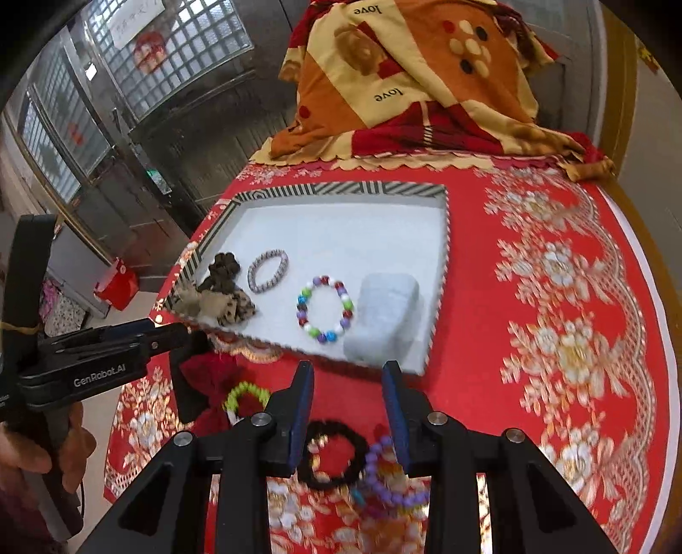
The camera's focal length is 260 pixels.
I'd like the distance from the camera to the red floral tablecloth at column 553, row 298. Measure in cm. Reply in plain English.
Depth: 21.0 centimetres.
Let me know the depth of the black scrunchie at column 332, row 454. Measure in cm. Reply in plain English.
19.4 centimetres, roughly.
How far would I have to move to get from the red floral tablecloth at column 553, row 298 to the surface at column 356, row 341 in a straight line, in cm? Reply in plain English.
Best guess: 21.2 centimetres.
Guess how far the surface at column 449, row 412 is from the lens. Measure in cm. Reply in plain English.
The depth is 18.9 centimetres.
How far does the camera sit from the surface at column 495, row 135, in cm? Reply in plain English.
33.9 centimetres from the camera.
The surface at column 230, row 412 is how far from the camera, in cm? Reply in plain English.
It's about 20.5 centimetres away.
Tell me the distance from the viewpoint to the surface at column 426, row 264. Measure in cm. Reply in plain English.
Somewhere near 26.5 centimetres.
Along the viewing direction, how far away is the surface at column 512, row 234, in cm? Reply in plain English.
Roughly 26.4 centimetres.
